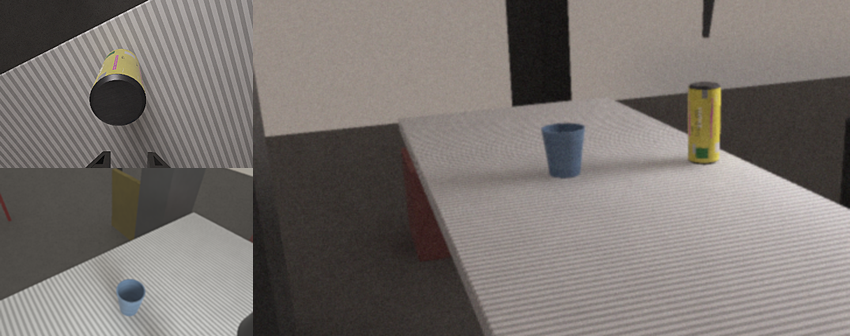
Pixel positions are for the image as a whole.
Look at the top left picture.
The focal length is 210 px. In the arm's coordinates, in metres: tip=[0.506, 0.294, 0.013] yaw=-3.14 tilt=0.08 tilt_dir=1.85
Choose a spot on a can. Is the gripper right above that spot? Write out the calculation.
Can: pixel (119, 89)
Going straight down, the gripper lands at: (128, 102)
Offset right in the picture ~ -0.009 m
Offset up in the picture ~ 0.013 m
Picture right, in the arm's axes = (cos(yaw), sin(yaw)) = (cos(-3.14), sin(-3.14)) = (-1.000, -0.002)
Picture up, in the arm's axes = (-sin(yaw), cos(yaw)) = (0.002, -1.000)
Move = offset right * picture right + offset up * picture up = -0.009 * (-1.000, -0.002) + 0.013 * (0.002, -1.000) = (0.009, -0.013) m
Goal = tip + move = (0.506, 0.294) + (0.009, -0.013) = (0.515, 0.281) m
Length of the move = sqrt(0.009**2 + (-0.013)**2) = 0.016 m
Lined up (within 0.02 m)? 0.016 < 0.02, so yes
